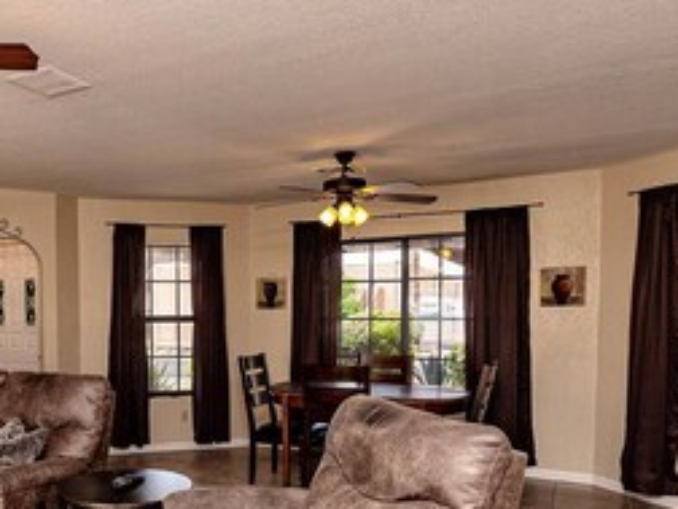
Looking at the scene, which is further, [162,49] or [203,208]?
[203,208]

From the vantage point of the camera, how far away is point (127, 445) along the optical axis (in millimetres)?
6307

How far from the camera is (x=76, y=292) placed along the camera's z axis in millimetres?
6127

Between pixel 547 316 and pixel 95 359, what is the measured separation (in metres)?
3.97

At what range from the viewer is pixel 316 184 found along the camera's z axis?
5850 millimetres

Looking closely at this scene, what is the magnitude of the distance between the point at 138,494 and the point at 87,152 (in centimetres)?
260

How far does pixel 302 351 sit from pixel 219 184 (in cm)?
190

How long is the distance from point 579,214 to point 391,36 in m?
3.65

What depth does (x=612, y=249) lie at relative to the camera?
6.07 metres

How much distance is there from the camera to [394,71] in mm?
3437

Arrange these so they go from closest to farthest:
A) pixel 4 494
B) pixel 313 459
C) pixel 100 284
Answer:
pixel 4 494, pixel 313 459, pixel 100 284

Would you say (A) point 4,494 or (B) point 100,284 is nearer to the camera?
(A) point 4,494

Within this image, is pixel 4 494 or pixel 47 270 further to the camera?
pixel 47 270

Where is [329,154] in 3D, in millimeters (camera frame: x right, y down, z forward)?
(-122, -666, 5028)

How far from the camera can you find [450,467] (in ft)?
7.52

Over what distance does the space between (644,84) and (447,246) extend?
2852mm

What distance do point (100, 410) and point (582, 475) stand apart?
422 cm

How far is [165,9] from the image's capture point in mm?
2552

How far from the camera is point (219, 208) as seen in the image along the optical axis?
274 inches

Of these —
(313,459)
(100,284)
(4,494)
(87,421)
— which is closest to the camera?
(4,494)

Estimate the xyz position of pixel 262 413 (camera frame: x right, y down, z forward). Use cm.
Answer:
(-83, 167, 711)

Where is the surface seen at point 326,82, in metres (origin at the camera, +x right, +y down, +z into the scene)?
(-0.10, -0.80, 3.50)

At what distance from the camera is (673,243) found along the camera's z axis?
5624 millimetres
